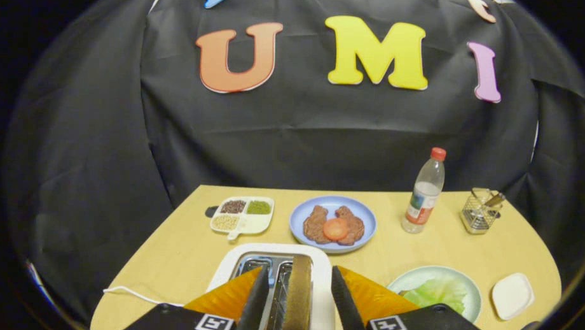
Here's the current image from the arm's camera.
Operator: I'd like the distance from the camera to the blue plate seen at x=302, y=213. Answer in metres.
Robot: Roughly 0.492 m from the viewpoint.
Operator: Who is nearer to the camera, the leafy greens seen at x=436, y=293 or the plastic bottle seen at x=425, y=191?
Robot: It's the leafy greens.
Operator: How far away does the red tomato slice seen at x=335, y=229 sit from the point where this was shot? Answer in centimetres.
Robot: About 41.7 cm.
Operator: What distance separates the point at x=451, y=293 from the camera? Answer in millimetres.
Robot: Maybe 196 mm.
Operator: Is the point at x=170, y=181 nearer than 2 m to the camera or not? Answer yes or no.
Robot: Yes
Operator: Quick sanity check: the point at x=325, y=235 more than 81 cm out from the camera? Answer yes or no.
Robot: No
